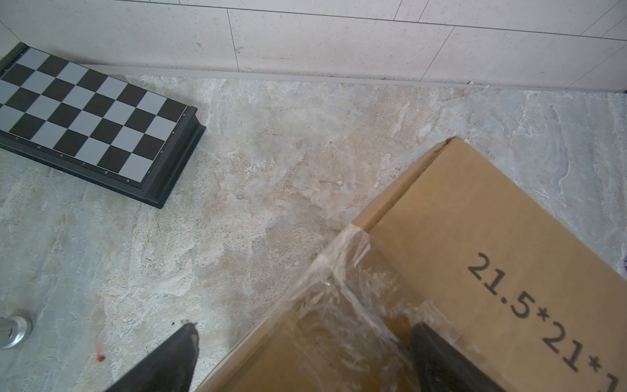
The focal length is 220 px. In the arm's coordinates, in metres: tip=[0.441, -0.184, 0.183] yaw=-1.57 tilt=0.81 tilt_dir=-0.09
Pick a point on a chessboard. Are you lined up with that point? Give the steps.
Chessboard: at (86, 123)
Where the gripper would land, going straight down: (287, 308)
Gap right in the image ≈ -0.247 m
Gap up in the image ≈ 0.199 m
Image right, in the arm's axes = (cos(yaw), sin(yaw)) = (cos(-1.57), sin(-1.57)) = (0.001, -1.000)
Image up, in the arm's axes = (-sin(yaw), cos(yaw)) = (1.000, 0.001)
Move = gap right * image right + gap up * image up = -0.247 * (0.001, -1.000) + 0.199 * (1.000, 0.001) = (0.199, 0.247) m
Goal = tip + move = (0.441, -0.184) + (0.199, 0.247) = (0.640, 0.063) m
Length of the move = sqrt(0.199^2 + 0.247^2) = 0.317 m
Lined up (within 0.02 m)? 0.317 >= 0.02, so no
